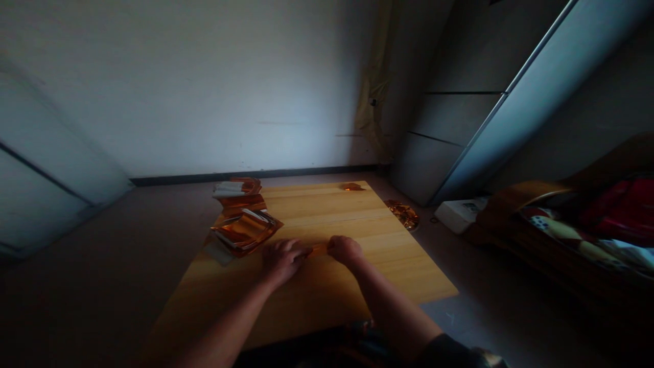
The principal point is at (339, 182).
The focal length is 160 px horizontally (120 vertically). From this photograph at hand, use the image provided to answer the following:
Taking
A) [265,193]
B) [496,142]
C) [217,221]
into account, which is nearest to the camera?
[217,221]

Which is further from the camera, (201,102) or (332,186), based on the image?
(201,102)

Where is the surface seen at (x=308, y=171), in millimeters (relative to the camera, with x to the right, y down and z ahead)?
(-371, -170, 1926)

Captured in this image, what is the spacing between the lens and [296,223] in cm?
53.4

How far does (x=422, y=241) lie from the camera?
4.209 ft

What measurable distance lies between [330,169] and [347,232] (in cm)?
153.0

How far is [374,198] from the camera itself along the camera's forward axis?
689 mm

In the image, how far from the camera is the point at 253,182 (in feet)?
2.164

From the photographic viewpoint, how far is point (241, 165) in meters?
1.646

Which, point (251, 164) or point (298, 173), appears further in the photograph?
point (298, 173)

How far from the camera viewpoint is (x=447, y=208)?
122.6 centimetres

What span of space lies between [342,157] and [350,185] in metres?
1.150

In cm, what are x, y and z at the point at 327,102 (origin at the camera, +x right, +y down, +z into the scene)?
(-10.6, -93.6, 142.2)

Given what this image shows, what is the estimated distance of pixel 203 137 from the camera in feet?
4.829

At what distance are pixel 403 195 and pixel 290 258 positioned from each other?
138.8 centimetres

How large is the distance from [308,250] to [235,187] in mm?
382

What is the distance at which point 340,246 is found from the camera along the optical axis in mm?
371

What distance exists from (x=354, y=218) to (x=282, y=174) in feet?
5.156

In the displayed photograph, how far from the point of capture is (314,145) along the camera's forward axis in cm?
166.3

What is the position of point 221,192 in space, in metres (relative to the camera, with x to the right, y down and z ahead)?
(-0.414, 0.050, 0.563)

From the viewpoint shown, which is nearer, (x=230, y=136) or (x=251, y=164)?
(x=230, y=136)

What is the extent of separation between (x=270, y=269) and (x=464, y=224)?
4.084 feet

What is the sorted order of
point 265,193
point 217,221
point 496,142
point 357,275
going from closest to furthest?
point 357,275
point 217,221
point 265,193
point 496,142
